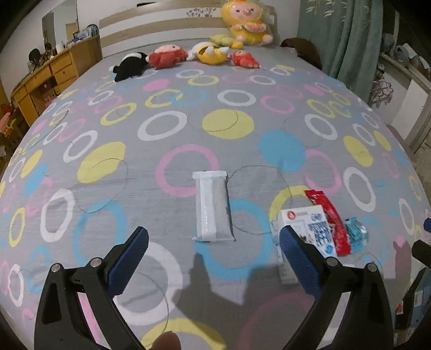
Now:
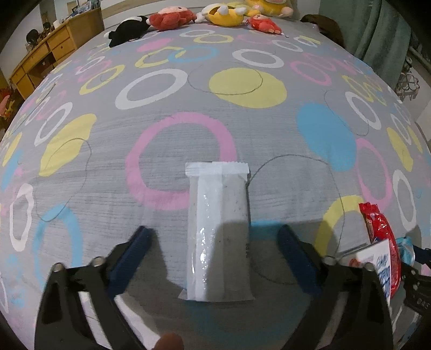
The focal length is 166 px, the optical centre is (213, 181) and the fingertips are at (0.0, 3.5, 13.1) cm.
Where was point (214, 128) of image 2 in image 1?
[206, 153]
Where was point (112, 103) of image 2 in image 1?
[135, 135]
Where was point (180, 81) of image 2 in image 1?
[183, 122]
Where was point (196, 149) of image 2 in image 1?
[197, 165]
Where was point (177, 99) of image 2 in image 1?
[182, 135]
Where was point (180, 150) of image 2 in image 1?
[187, 166]
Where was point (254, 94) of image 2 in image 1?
[231, 129]
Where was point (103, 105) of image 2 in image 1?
[128, 136]
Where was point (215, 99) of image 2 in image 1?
[206, 135]
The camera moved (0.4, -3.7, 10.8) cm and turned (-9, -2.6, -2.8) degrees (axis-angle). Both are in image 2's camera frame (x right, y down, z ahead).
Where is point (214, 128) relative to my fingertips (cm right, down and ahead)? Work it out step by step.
Same point in image 1: (206, 153)
Lens distortion: small
Without the rotation = (206, 153) rotated by (9, 2.6, 2.8) degrees = (216, 125)
Shift in y = 125 - 128 = -3 px, too small to triangulate
Depth by eye ≈ 15.5 cm
Right of the camera ≈ 0.1 cm
Down from the camera ≈ -5.1 cm
Offset = (right, down, depth) - fingertips = (0.1, -5.1, 15.5) - (0.0, 3.5, 13.1) = (0.1, -8.6, 2.4) cm
If I closed now, would that point be between the fingertips? no
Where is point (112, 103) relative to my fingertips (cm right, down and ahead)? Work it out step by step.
Same point in image 1: (135, 135)
Lens distortion: too large to triangulate
Depth by eye ≈ 18.3 cm
Right of the camera ≈ -14.3 cm
Down from the camera ≈ -11.0 cm
Offset = (right, down, depth) - fingertips = (-14.3, -11.0, 18.3) - (0.0, 3.5, 13.1) = (-14.3, -14.5, 5.2) cm
If I closed now, would that point be between the fingertips? no
